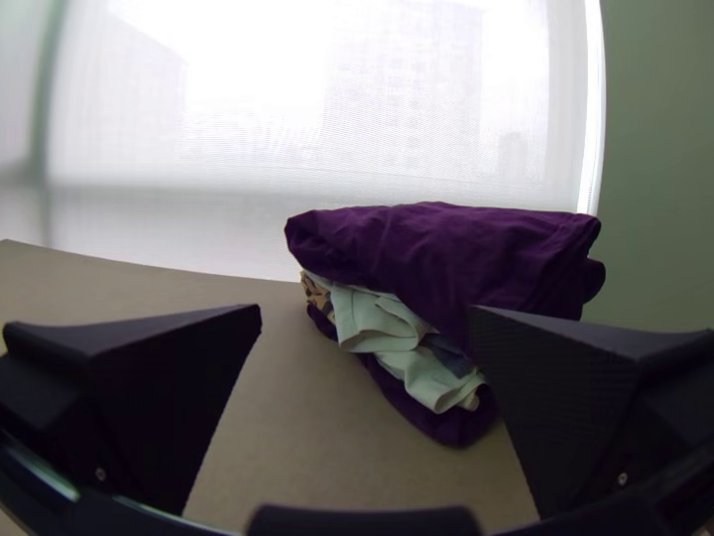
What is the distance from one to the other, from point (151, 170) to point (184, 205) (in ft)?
0.365

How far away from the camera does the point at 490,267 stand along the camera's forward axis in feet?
0.804

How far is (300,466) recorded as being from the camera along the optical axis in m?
0.218

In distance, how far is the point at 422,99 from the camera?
1.875 ft

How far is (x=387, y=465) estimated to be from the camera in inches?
8.86

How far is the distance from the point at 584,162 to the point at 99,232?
113.1 cm

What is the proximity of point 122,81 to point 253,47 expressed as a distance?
1.029 ft

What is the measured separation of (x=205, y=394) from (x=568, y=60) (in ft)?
2.758

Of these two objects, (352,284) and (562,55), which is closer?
(352,284)

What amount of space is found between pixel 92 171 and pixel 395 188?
68.3 cm

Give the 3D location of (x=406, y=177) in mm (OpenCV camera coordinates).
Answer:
(92, -170, 620)

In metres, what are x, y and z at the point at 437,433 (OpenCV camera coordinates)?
(0.064, 0.136, 0.248)

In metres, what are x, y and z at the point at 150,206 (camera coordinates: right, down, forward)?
(-0.436, -0.116, 0.614)

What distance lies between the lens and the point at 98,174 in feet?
1.917

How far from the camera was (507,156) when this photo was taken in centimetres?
61.3

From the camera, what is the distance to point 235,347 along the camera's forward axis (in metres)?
0.090

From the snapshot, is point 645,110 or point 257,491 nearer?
point 257,491

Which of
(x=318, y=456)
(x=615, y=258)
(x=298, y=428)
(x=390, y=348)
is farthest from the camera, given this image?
(x=615, y=258)

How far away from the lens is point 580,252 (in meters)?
0.234

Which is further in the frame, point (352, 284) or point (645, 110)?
point (645, 110)

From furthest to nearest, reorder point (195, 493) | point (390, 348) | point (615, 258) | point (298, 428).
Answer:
point (615, 258) → point (390, 348) → point (298, 428) → point (195, 493)

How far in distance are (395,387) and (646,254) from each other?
32.98 inches

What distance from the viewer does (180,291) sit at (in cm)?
48.2
